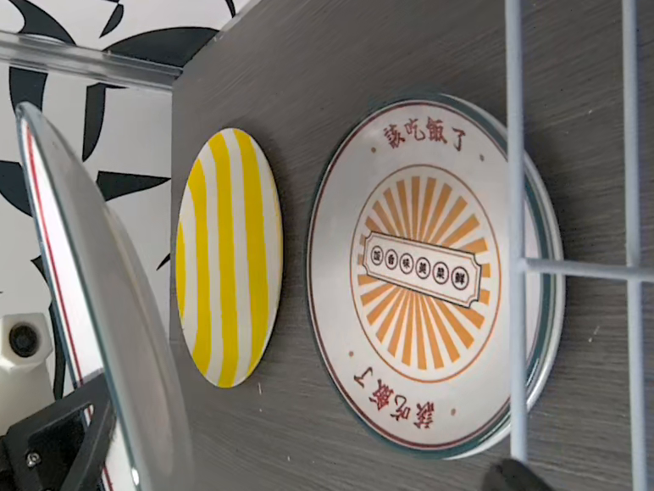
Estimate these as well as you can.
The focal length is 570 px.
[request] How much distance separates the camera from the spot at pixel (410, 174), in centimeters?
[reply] 39.4
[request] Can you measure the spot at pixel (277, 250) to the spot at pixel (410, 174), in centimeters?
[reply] 18.0
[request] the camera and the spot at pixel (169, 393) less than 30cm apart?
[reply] yes
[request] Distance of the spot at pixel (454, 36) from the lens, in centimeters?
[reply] 38.1
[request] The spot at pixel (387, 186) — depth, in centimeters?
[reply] 41.0
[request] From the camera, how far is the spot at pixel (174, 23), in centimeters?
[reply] 71.4
